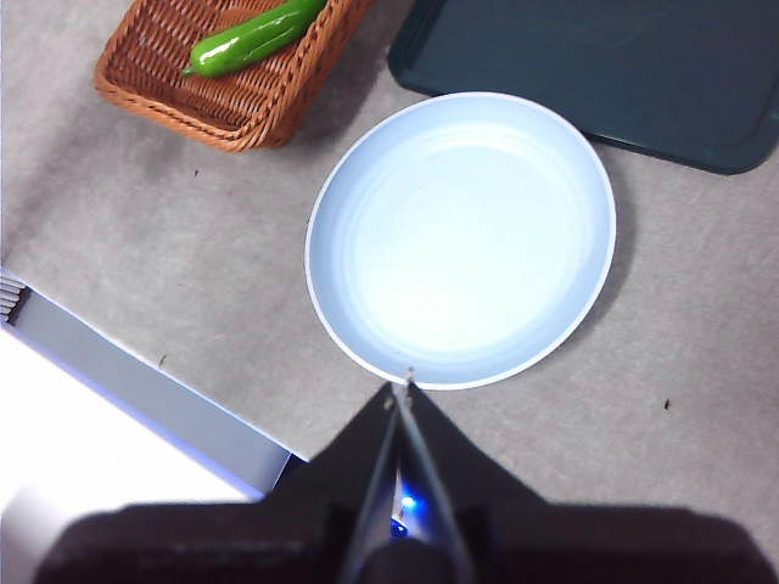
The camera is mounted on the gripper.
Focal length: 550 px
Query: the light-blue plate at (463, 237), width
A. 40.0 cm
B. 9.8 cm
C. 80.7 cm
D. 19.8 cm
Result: D.
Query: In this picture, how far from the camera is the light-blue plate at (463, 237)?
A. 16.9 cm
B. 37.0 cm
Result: B.
